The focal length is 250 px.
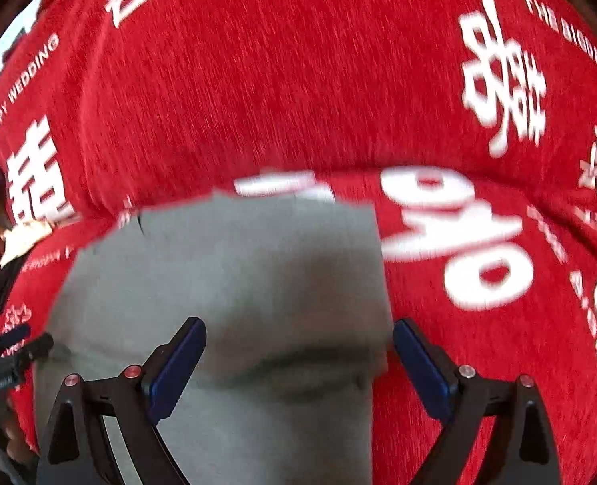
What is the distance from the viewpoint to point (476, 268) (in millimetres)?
180

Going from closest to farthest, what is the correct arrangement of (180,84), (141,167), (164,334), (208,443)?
(208,443) < (164,334) < (180,84) < (141,167)

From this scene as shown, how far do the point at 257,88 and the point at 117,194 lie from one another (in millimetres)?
287

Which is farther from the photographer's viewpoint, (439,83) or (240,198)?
(240,198)

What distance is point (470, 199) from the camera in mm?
246

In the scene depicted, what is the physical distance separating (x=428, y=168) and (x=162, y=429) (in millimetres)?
375

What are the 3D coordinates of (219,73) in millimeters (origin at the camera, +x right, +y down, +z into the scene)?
(-80, -173, 199)

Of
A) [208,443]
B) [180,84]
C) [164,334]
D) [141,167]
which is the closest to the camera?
[208,443]

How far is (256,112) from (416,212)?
196 mm

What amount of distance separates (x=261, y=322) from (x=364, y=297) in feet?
0.236

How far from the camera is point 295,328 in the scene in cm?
15.0

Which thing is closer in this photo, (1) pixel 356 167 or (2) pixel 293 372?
(2) pixel 293 372

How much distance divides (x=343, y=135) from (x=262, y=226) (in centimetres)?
13.0

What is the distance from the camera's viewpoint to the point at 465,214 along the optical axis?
0.751 ft

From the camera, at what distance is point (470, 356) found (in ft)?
0.428

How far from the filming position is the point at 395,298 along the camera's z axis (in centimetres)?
17.6

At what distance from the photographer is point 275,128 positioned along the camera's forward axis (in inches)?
9.49

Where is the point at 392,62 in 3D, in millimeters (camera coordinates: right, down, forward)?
(90, -174, 178)

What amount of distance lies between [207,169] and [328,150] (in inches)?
5.87

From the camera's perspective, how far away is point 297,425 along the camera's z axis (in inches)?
4.64

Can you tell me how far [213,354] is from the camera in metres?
0.148

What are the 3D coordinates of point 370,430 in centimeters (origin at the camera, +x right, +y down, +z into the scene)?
(4.2, 10.8, 10.7)

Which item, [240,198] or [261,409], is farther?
[240,198]
